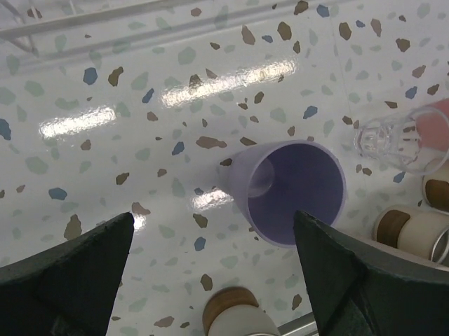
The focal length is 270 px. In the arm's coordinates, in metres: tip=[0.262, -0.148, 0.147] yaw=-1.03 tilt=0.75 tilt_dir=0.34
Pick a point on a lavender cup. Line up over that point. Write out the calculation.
Lavender cup: at (292, 192)
Spot straight below the gripper: (194, 179)
Offset right in the picture ≈ 0.086 m
Offset up in the picture ≈ -0.008 m
Picture right, in the arm's axes = (cos(yaw), sin(yaw)) = (cos(-1.03), sin(-1.03)) = (0.515, -0.857)
Picture up, in the arm's axes = (-sin(yaw), cos(yaw)) = (0.857, 0.515)
Move = offset right * picture right + offset up * picture up = 0.086 * (0.515, -0.857) + (-0.008) * (0.857, 0.515) = (0.037, -0.078) m
Goal = tip + move = (0.262, -0.148) + (0.037, -0.078) = (0.299, -0.226) m
Distance to move = sqrt(0.037^2 + (-0.078)^2) = 0.086 m
Lined up before the move (within 0.02 m)? 0.086 >= 0.02, so no
